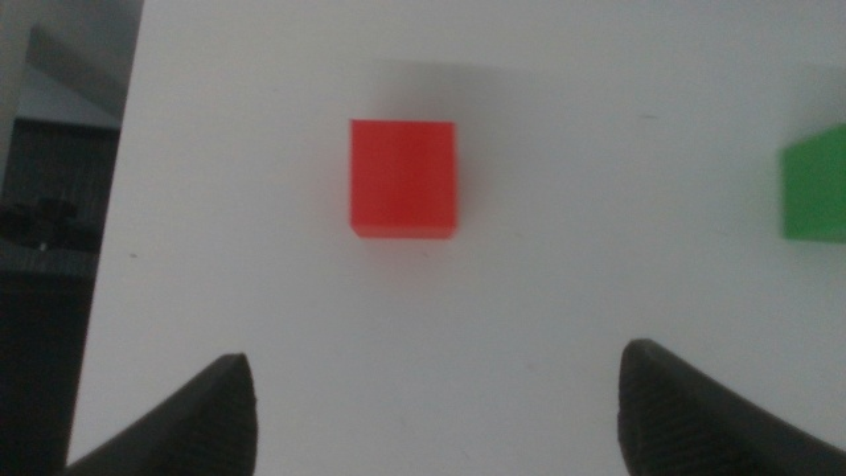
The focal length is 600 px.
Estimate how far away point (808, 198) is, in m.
0.323
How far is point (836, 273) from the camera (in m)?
0.336
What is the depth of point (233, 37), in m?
0.345
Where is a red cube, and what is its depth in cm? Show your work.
Location: (402, 177)
Edge pixels: (349, 179), (456, 179)
Apparent size = 456 − 349 = 107 px
Actual size ≈ 5.0 cm
Distance = focal length × actual size ÷ apparent size = 600 × 5.0 ÷ 107 = 28.0 cm
